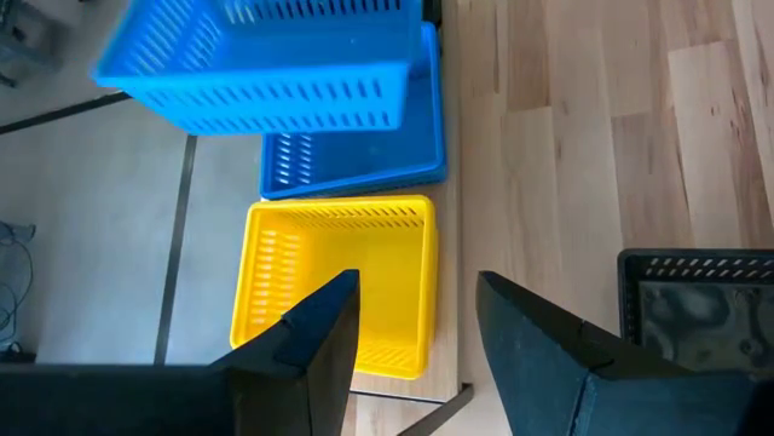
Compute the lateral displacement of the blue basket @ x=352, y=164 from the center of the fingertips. Something like 4.6 centimeters to the left.
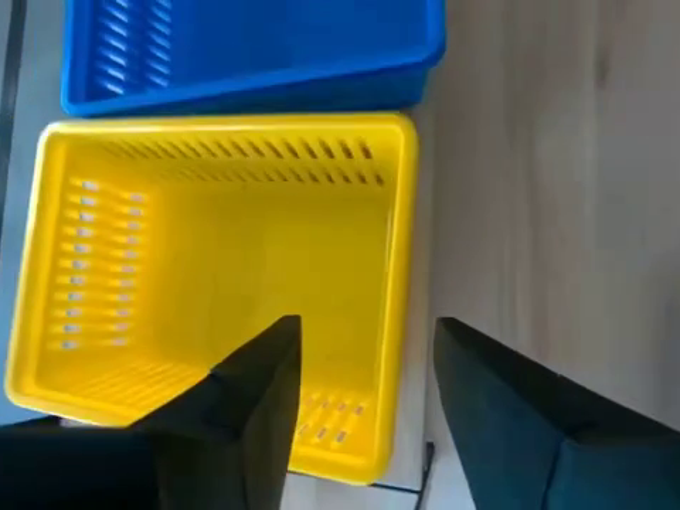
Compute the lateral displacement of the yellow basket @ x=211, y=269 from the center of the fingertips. Something like 7.4 centimeters to the left.
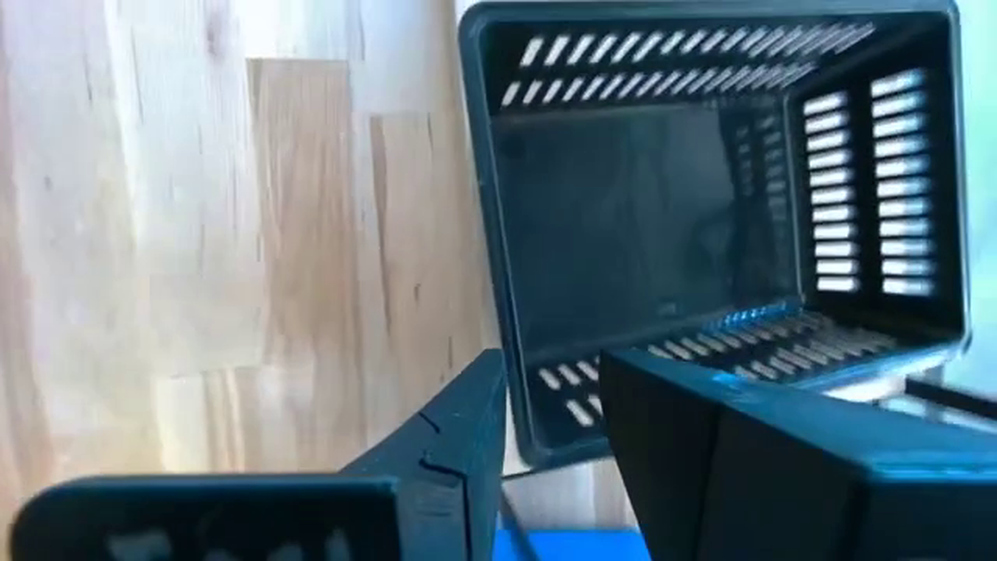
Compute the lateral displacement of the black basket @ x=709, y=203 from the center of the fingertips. Something like 9.1 centimeters to the right.
